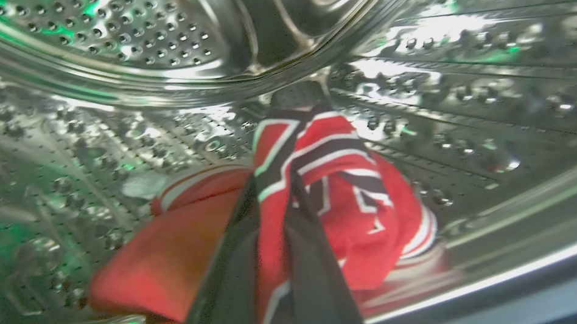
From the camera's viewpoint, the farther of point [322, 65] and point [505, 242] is point [322, 65].
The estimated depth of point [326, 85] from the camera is 0.341 m.
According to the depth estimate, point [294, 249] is 0.077 m from the camera.
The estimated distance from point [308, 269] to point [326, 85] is 0.294 m.
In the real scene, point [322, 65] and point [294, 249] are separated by 0.314 m, point to point.
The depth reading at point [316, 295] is 0.066 m.
